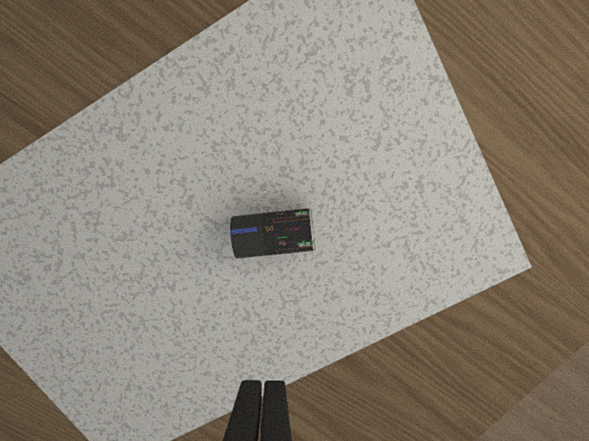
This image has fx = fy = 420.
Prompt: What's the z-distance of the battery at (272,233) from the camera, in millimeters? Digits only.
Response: 305

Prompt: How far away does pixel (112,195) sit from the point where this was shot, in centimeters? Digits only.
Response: 32.9

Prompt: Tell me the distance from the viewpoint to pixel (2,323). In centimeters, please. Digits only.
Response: 36.5

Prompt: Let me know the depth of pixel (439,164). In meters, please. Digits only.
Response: 0.321

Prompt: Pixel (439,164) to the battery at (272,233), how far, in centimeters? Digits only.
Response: 13.8

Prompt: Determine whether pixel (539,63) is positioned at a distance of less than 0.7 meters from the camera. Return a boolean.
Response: true

